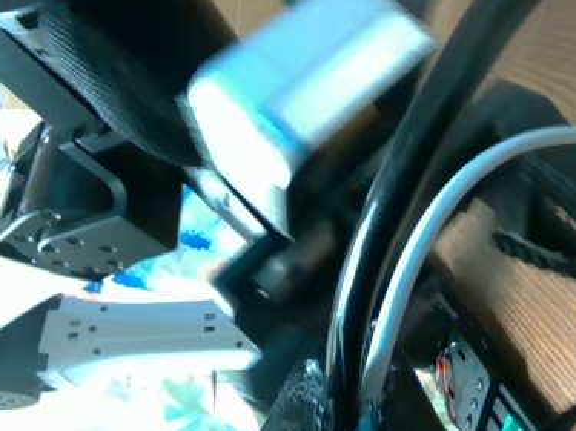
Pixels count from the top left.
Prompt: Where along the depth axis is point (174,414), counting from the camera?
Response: ~1.198 m

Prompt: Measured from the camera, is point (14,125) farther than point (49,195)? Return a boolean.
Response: true

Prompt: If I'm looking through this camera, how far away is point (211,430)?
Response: ~1.211 m

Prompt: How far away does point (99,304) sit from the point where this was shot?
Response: ~0.412 m

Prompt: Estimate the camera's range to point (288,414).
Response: ~0.064 m

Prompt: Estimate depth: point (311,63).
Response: ~0.087 m

